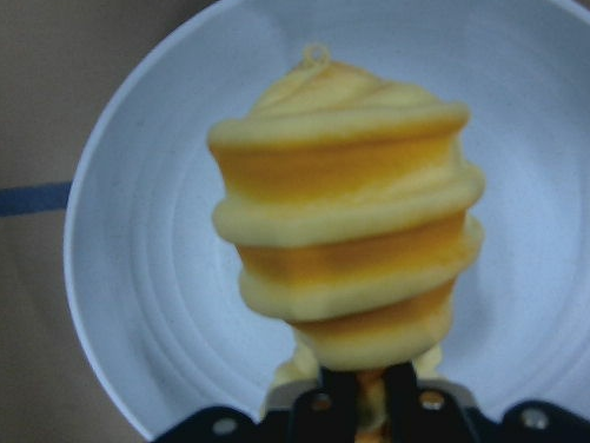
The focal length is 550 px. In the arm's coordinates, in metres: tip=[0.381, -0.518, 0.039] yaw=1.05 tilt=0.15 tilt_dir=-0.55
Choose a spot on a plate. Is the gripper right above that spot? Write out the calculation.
Plate: pixel (574, 301)
Where the gripper would land: (351, 285)
Error right in the image: about 0.081 m
Error up in the image: about -0.004 m
Image right, in the arm's axes = (cos(yaw), sin(yaw)) = (cos(1.05), sin(1.05)) = (0.498, 0.867)
Image up, in the arm's axes = (-sin(yaw), cos(yaw)) = (-0.867, 0.498)
Move = error right * image right + error up * image up = 0.081 * (0.498, 0.867) + (-0.004) * (-0.867, 0.498) = (0.044, 0.068) m
Goal = tip + move = (0.381, -0.518) + (0.044, 0.068) = (0.425, -0.450) m
Length of the move = sqrt(0.044^2 + 0.068^2) = 0.081 m
Lined up (within 0.02 m)? 0.081 >= 0.02, so no
